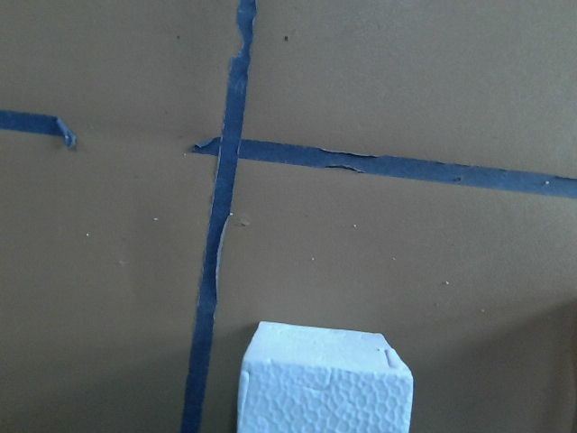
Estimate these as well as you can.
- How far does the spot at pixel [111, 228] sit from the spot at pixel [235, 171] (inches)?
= 2.7
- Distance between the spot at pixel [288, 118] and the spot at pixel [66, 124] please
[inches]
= 4.4
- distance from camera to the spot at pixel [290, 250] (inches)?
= 8.0
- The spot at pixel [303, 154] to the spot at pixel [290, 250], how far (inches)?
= 1.9
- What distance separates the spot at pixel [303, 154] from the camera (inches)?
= 8.1
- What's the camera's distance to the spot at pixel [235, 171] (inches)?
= 8.1
